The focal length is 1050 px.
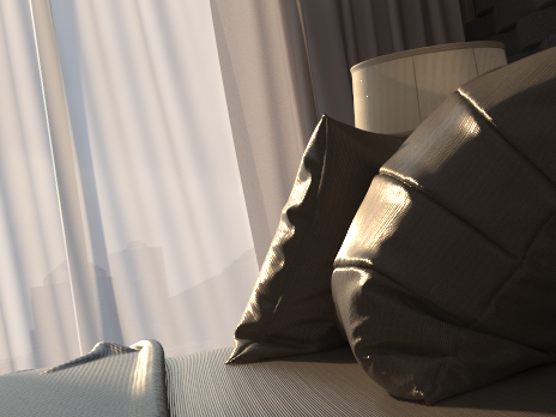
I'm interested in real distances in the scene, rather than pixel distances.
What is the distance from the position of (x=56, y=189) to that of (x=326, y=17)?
47.2 inches

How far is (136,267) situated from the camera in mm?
3832

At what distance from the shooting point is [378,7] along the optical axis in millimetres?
4166

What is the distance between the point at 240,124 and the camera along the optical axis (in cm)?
395

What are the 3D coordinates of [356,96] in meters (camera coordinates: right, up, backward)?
(0.22, 0.31, -2.92)

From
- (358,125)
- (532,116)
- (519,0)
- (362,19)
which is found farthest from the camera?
(362,19)

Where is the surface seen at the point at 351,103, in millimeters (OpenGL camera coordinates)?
(281, 397, -4006)

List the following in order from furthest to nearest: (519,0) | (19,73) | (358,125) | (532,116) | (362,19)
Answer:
1. (362,19)
2. (19,73)
3. (519,0)
4. (358,125)
5. (532,116)

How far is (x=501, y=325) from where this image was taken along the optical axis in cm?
123

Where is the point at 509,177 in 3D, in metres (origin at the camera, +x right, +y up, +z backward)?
(0.27, 0.04, -1.22)

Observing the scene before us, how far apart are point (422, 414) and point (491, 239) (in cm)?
24

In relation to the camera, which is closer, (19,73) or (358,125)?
(358,125)

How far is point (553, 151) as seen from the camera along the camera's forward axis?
120 centimetres

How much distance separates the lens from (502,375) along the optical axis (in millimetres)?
1213

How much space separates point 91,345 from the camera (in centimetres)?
380

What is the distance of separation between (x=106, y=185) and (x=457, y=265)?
2.76 meters

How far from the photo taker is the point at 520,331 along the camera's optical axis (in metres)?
1.24

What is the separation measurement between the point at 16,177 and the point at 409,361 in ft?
8.95

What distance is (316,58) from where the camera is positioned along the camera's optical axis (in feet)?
13.3

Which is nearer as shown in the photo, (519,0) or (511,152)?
(511,152)

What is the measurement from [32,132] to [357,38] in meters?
1.28

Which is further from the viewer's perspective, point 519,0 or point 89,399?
point 519,0

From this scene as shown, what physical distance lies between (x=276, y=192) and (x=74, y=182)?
0.75 m
